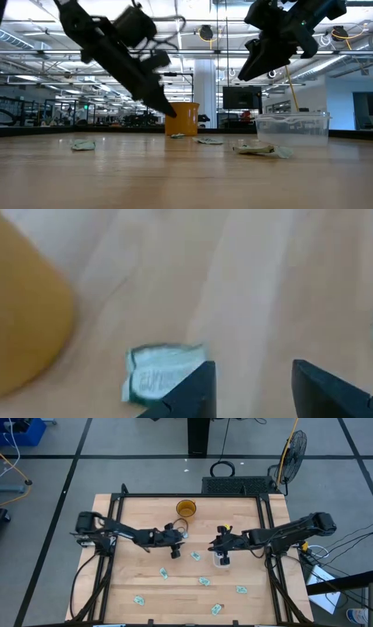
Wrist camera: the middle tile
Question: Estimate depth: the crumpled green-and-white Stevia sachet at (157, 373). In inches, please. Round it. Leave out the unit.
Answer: 7

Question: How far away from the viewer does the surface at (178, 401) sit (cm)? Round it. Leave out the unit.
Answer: 7

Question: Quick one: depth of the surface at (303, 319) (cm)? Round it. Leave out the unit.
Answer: 16

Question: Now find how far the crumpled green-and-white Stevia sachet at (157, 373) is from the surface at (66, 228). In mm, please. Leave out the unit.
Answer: 162

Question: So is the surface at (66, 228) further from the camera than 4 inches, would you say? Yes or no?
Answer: yes

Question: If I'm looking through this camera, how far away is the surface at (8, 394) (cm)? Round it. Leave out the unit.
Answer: 19

